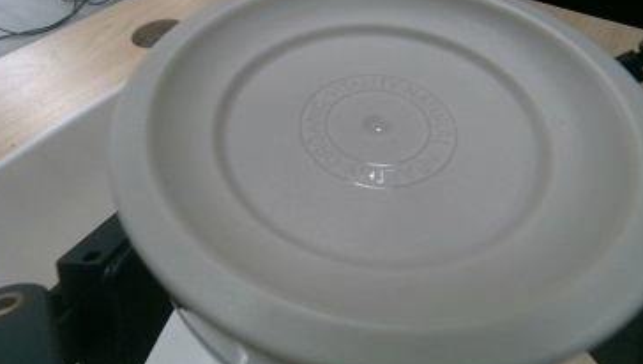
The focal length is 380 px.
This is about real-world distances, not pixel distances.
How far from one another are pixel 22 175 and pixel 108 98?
0.131ft

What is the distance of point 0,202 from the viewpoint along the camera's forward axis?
0.430ft

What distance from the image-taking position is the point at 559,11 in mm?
343

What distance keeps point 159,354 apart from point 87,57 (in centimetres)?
27.6

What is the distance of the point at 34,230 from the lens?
144 mm

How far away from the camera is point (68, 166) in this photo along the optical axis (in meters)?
0.144

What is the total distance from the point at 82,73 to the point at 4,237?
229mm

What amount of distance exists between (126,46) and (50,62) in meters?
0.064

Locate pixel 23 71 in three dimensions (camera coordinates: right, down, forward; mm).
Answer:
(-252, -94, 322)

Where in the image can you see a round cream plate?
(382, 166)

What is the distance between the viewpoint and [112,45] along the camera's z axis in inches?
13.41

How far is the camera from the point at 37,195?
0.140 m

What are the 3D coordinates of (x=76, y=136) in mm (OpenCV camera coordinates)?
(-92, -17, 143)

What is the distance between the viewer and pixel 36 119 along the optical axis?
0.938 ft

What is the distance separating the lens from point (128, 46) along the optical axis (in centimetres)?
33.8
